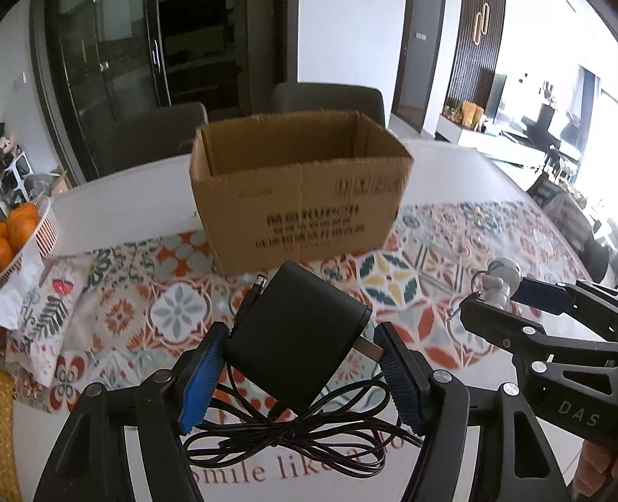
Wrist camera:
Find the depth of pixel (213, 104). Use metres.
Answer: about 2.662 m
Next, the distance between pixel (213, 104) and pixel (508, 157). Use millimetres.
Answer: about 3673 mm
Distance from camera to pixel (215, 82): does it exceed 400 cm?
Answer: no
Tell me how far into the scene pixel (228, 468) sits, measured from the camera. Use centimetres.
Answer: about 16.7 cm
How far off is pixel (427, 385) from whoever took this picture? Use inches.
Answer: about 2.7 in
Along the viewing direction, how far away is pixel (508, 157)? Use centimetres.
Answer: about 224.8 cm
